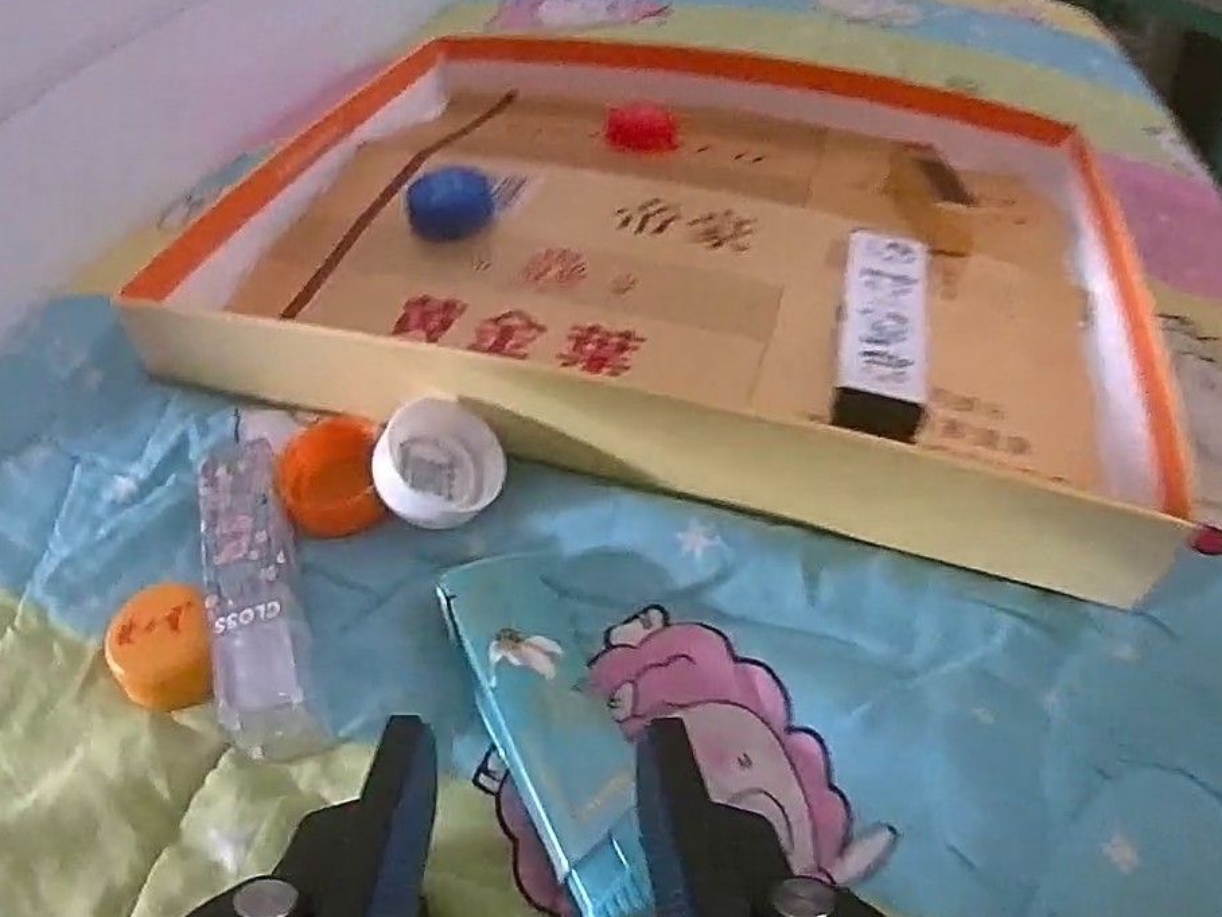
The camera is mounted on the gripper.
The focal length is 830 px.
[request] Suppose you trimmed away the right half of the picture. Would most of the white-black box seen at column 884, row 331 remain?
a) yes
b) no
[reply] b
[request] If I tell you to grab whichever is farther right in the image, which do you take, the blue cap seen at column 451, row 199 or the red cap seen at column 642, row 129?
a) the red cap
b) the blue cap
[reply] a
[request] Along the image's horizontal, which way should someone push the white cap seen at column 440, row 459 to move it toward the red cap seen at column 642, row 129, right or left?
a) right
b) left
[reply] a
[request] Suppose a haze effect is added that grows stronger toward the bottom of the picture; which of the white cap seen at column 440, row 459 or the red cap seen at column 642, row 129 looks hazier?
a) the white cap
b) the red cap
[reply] a
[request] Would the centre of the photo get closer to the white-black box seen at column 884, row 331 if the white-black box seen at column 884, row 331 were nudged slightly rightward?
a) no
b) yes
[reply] a
